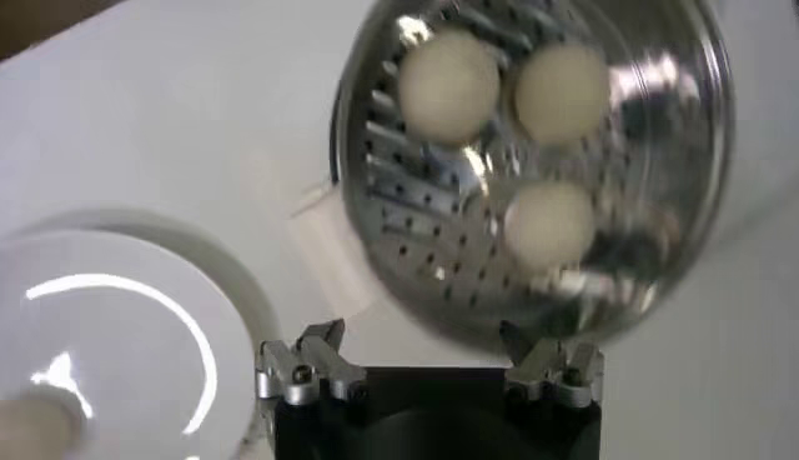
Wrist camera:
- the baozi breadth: 73 mm.
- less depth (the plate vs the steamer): The steamer.
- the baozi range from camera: 321 mm.
